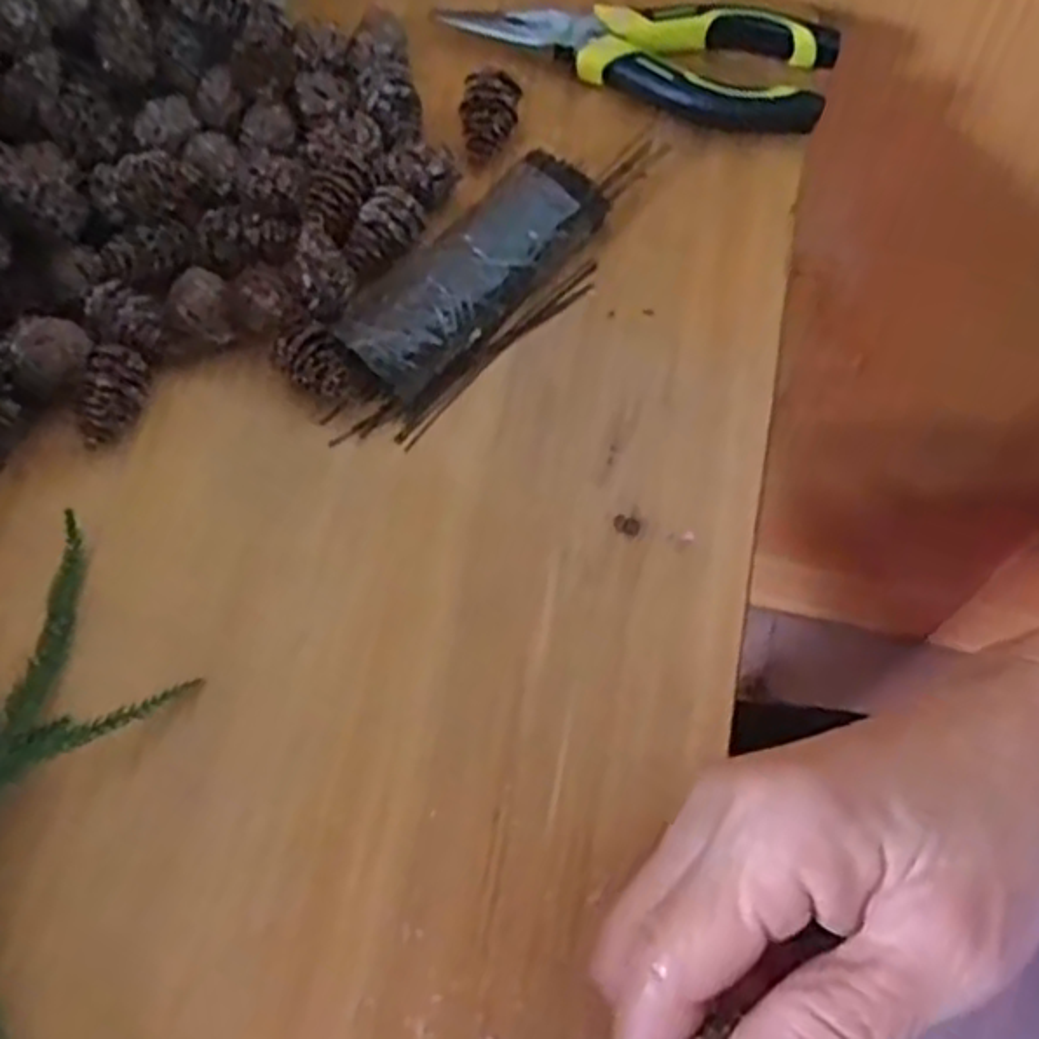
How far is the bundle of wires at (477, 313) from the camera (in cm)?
35.2
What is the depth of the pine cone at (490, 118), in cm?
38.3
